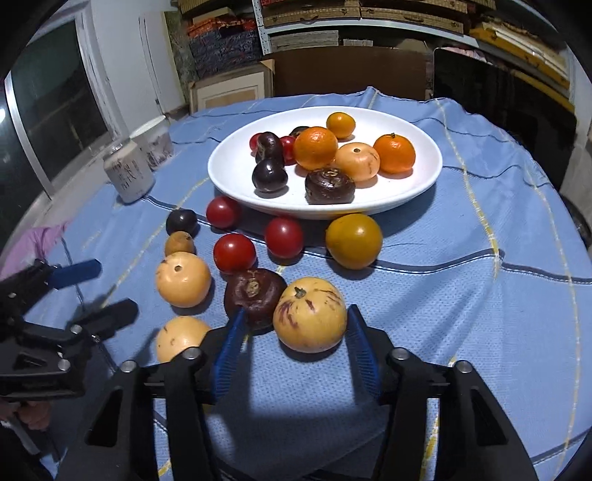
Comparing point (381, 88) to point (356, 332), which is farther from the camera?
point (381, 88)

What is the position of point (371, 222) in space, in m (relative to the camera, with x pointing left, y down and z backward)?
(-0.047, -0.019, -0.138)

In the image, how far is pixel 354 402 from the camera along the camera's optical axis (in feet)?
0.33

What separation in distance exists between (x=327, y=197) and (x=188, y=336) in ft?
0.46

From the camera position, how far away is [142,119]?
990 mm

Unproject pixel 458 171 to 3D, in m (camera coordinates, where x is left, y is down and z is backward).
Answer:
(-0.198, -0.100, -0.217)

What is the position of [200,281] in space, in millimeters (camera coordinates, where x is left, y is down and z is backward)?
(64, 20, -141)

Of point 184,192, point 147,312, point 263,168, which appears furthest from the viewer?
point 184,192

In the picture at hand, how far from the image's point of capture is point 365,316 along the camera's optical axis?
5.28 inches

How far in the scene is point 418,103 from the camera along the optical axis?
387mm

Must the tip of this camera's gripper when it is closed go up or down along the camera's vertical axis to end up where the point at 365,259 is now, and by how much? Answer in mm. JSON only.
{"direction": "up", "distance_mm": 32}

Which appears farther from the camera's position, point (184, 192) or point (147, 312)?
point (184, 192)

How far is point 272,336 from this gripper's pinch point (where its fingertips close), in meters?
0.02

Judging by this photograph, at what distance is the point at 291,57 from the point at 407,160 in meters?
1.22

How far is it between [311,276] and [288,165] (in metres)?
0.14

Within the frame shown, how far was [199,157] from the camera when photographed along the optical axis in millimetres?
320

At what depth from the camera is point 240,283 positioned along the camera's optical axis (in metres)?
0.14

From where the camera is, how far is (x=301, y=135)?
0.20m

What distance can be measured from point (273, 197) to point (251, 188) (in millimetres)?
31

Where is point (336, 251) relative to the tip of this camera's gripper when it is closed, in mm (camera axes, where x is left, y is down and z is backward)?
(-24, -37, -15)

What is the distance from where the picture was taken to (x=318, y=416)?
0.10 metres

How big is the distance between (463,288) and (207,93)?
162.8cm

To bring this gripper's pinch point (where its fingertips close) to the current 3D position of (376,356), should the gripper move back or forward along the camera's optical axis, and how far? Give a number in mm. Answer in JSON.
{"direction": "back", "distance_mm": 54}

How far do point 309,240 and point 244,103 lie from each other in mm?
563

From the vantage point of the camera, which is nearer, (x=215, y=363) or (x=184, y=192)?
(x=215, y=363)

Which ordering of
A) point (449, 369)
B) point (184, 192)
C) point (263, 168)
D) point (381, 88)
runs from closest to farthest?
point (449, 369) → point (263, 168) → point (184, 192) → point (381, 88)

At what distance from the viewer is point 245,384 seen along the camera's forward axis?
116 mm
